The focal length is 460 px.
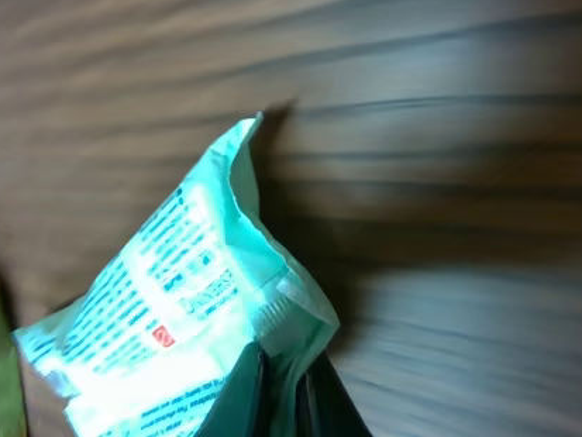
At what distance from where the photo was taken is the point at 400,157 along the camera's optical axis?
9.5cm

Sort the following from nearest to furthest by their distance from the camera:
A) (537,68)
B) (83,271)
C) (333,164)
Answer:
(537,68), (333,164), (83,271)

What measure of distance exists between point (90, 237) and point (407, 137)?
0.103 meters

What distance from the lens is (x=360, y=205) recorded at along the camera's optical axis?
103 millimetres

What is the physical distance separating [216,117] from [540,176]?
0.070 m

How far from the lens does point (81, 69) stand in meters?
0.118

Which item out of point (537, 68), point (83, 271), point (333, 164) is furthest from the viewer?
point (83, 271)

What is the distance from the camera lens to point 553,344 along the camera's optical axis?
3.86 inches

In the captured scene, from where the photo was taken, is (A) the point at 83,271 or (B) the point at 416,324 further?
(A) the point at 83,271

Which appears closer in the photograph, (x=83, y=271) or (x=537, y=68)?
(x=537, y=68)

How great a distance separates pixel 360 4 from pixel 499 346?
0.079m

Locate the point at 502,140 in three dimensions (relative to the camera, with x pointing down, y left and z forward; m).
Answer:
(-0.015, -0.040, 0.086)

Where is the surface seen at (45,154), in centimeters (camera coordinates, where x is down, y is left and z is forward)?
(-1.9, 7.4, 13.6)

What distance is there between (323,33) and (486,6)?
0.099 ft

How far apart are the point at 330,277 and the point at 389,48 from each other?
0.055 meters

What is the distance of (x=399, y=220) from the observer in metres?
0.100

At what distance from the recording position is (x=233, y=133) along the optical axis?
10.2 cm

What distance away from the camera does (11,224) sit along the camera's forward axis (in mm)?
157

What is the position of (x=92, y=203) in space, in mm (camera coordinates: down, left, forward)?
(-5, 60, 137)

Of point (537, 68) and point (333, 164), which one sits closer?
point (537, 68)

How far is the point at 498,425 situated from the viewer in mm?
112

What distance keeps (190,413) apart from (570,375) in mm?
84

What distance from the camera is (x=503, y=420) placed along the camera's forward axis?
11.1 cm
